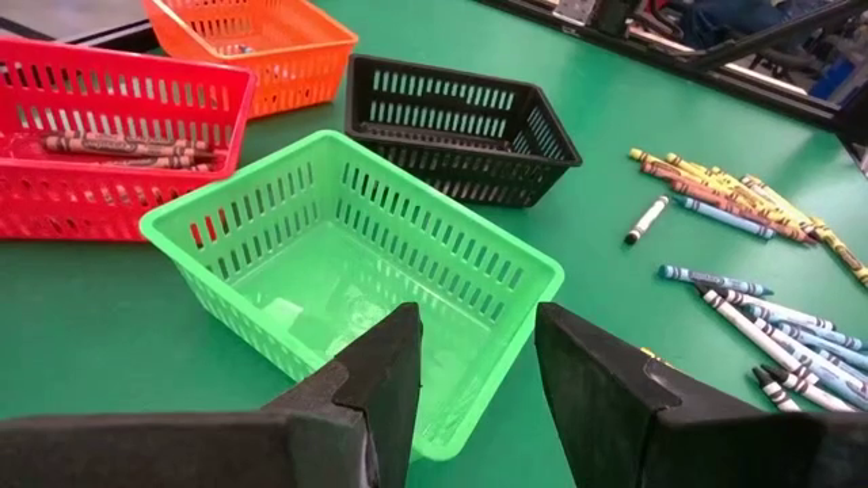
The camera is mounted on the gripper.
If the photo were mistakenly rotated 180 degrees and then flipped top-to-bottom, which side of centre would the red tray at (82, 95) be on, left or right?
right
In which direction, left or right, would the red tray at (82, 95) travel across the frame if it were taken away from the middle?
left
